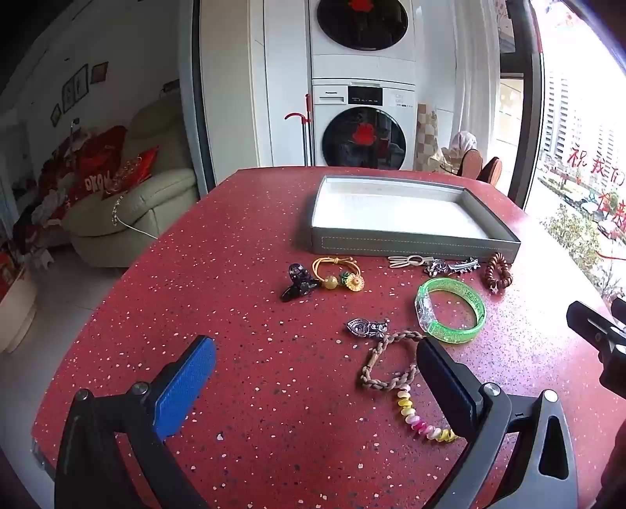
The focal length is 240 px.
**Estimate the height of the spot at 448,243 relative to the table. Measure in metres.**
0.023 m

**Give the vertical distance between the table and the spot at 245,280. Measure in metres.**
0.000 m

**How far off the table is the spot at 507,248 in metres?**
0.024 m

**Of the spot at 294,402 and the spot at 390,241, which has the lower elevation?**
the spot at 294,402

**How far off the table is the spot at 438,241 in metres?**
0.026 m

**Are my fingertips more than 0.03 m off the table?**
yep

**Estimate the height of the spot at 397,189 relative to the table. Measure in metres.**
0.015 m

